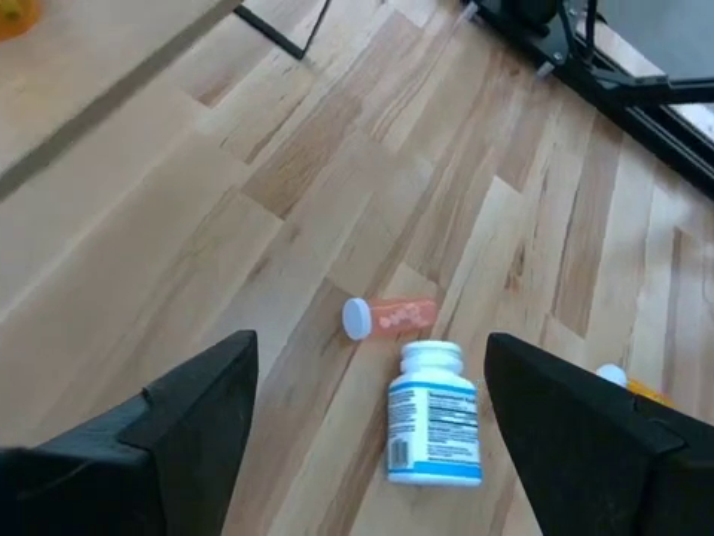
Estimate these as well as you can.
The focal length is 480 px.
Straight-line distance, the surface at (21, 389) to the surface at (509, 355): 245 millimeters.
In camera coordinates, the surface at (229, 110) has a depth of 355 millimeters.
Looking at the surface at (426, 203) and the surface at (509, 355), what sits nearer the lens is the surface at (509, 355).
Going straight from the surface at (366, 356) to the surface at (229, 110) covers 205 millimeters.
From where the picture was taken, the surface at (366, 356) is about 322 millimeters away.
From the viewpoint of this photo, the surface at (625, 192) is 531 millimeters away.
